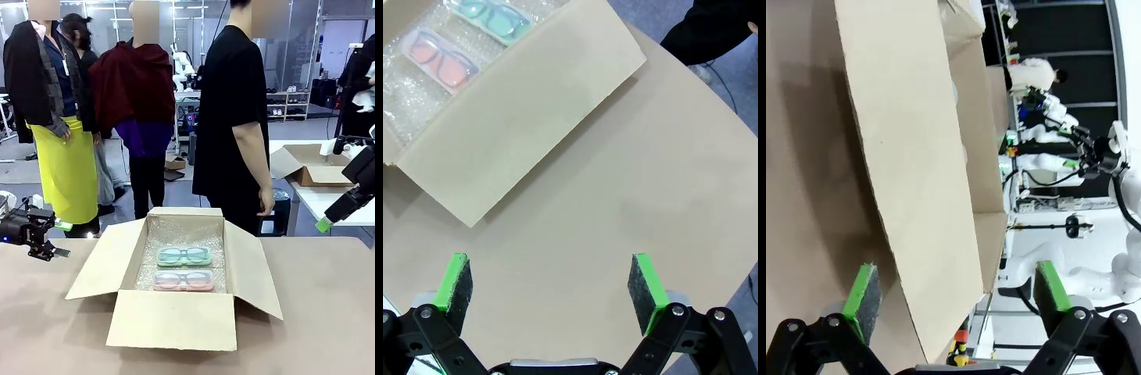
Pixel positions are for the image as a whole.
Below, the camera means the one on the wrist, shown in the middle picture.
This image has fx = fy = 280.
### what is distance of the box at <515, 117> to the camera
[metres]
Approximately 0.322 m.

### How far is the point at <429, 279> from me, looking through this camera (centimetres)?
Approximately 36.9 cm.

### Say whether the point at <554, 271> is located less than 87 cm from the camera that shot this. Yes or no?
Yes.

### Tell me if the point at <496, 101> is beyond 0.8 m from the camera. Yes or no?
No.

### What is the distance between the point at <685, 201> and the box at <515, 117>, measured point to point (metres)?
Approximately 0.262 m.

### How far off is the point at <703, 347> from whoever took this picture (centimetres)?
Approximately 8.9 cm.

